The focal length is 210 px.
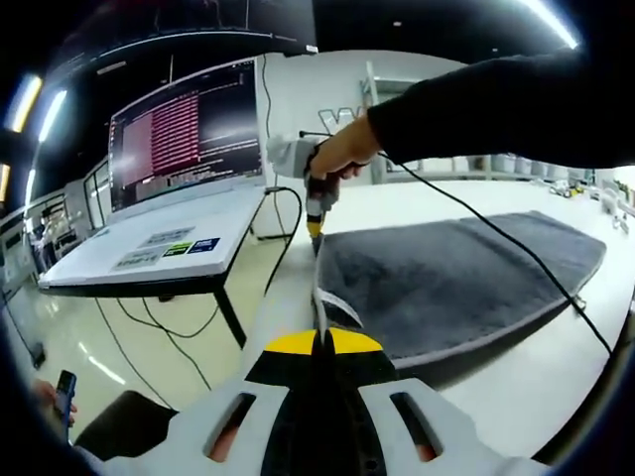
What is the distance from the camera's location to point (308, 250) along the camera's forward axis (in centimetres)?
39.4

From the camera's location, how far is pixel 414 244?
328 millimetres

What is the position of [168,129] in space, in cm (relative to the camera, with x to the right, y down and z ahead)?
(-27.0, -19.0, 26.2)

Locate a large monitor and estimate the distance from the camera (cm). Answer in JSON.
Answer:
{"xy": [185, 134], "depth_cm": 27.0}

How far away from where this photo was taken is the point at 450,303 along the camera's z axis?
18.8 centimetres

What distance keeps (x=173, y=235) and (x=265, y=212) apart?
2.681m

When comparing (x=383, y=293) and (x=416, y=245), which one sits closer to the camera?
(x=383, y=293)

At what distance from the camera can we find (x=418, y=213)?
0.519 meters

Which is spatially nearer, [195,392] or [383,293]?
[383,293]

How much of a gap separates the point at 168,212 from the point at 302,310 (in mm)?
222

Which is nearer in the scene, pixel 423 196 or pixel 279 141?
pixel 279 141

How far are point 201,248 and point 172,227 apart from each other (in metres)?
0.085

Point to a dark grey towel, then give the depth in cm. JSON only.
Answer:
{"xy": [445, 279], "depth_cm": 23.0}

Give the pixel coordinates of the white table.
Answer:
(557, 366)

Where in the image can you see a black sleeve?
(496, 98)

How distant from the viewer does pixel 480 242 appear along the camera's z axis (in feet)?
0.980

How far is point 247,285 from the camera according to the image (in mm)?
1799

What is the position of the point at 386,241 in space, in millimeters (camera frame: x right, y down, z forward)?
(113, 7, 354)

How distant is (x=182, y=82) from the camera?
245mm

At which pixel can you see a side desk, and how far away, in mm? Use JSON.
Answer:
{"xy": [149, 258], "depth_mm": 100}

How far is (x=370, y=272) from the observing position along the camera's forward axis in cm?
27.4

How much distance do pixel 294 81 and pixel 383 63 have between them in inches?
51.11
